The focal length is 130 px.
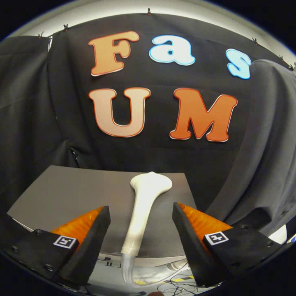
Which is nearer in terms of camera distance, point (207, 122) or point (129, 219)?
point (129, 219)

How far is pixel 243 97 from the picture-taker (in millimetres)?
584

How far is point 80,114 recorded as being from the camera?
0.76 m

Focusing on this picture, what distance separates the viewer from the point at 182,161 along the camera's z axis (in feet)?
2.60

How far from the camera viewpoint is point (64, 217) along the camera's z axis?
0.21m

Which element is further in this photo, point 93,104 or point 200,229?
point 93,104

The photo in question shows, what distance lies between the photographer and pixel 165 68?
0.58 metres

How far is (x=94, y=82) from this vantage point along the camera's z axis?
634mm

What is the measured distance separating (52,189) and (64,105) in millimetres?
651

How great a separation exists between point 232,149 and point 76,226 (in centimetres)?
87.9

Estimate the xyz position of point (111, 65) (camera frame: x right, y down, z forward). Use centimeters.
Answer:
(-19.2, -52.6, 57.3)

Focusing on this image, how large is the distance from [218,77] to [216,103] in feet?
0.59

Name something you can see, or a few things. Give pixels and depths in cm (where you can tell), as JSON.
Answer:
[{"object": "grey table", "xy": [67, 193], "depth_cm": 29.5}, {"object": "white garment steamer", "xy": [143, 205], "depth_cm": 23.7}, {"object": "dark grey garment", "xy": [281, 152]}]

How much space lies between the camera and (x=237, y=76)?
20.99 inches

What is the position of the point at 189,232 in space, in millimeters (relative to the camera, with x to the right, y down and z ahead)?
(35, 78, 81)

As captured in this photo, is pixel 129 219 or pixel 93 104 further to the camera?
pixel 93 104

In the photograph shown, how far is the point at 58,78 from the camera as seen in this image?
570 millimetres

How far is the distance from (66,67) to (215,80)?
89.7 centimetres
